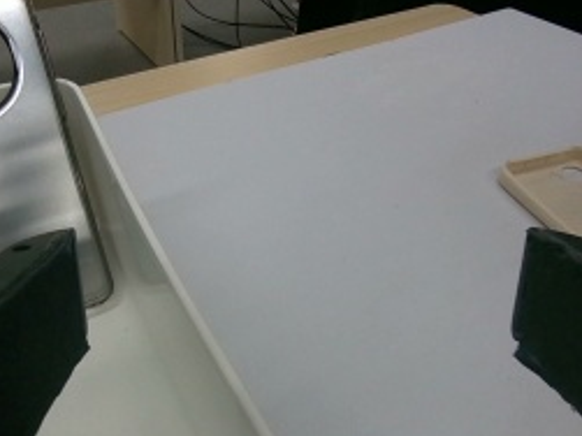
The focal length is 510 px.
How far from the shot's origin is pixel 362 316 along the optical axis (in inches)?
10.59

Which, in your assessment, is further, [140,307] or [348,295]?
[348,295]

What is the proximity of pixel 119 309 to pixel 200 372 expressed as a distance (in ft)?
0.37

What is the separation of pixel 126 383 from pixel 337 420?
97mm

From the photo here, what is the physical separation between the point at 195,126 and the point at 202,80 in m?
0.12

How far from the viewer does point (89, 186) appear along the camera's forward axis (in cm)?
26.6

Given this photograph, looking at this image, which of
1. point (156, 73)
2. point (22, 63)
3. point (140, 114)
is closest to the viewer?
point (22, 63)

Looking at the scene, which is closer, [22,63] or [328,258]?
[22,63]

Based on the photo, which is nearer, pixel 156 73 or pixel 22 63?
pixel 22 63

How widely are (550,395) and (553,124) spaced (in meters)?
0.27

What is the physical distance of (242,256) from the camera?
0.29 meters

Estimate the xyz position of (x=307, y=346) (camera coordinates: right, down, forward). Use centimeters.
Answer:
(0.8, 6.4, 25.2)

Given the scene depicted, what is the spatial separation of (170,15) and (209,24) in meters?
0.50

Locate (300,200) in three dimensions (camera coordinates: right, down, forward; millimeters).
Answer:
(6, -12, 336)

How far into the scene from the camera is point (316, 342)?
0.25 m

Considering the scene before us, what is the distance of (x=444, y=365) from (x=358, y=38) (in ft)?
1.46

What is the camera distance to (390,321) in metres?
0.27

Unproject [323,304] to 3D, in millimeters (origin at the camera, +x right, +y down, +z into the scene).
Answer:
(17, 47, 272)

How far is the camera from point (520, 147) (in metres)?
0.40

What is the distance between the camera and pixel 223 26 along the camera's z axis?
2.14m

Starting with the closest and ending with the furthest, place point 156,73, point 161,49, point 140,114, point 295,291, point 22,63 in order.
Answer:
point 22,63 < point 295,291 < point 140,114 < point 156,73 < point 161,49

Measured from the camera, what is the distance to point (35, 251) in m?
0.08

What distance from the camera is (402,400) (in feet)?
0.77
